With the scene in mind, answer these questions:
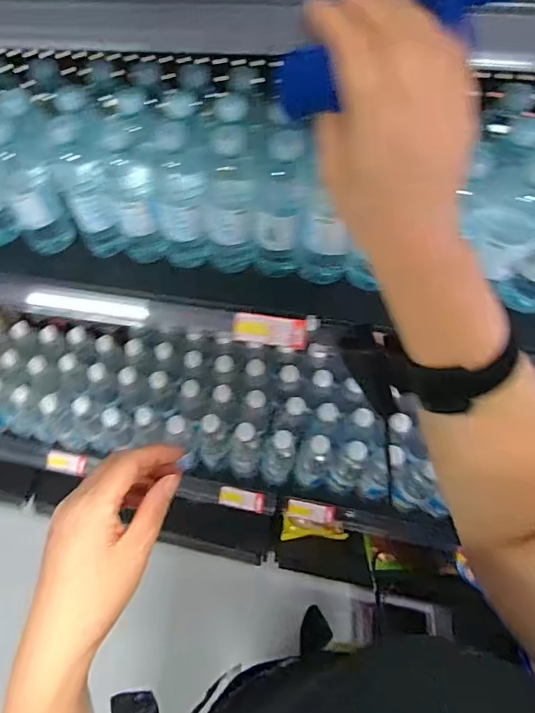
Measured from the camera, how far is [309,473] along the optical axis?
1040mm

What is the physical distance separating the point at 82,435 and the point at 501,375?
925 mm

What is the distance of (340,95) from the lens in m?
0.254

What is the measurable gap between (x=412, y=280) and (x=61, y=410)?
94.2 centimetres

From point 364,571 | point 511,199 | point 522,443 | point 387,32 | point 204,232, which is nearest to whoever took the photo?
point 387,32

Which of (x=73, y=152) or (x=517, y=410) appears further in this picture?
(x=73, y=152)

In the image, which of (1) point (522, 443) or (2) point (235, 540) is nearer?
(1) point (522, 443)

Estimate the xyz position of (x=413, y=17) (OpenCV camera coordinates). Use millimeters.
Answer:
(83, -194, 253)

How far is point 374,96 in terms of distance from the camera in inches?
9.83

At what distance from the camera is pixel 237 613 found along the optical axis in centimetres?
130.1

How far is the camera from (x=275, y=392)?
1020 mm

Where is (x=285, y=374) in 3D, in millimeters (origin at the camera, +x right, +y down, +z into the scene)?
(32, 30, 1001)

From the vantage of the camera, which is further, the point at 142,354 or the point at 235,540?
the point at 235,540

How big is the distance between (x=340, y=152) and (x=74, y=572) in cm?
31.0

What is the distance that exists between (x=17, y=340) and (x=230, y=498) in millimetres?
582

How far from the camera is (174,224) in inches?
22.83

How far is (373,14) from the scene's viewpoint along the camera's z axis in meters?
0.250

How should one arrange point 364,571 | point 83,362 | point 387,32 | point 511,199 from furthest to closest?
1. point 364,571
2. point 83,362
3. point 511,199
4. point 387,32

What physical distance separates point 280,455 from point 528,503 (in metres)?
0.703

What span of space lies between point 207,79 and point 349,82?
41.6cm

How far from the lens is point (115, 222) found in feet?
1.963

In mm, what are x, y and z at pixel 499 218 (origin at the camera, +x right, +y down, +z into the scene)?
(254, -157, 540)

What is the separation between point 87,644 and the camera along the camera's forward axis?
0.316m
